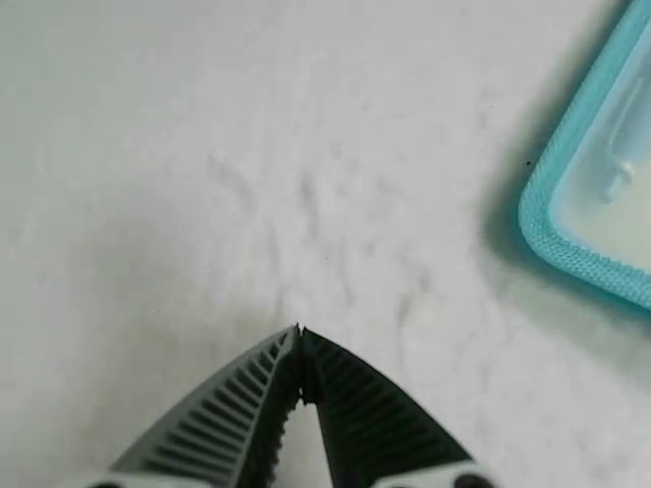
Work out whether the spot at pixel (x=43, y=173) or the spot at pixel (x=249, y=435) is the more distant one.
The spot at pixel (x=43, y=173)
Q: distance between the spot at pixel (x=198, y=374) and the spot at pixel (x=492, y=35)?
About 18.6cm
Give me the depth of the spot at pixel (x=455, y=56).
About 20.1cm
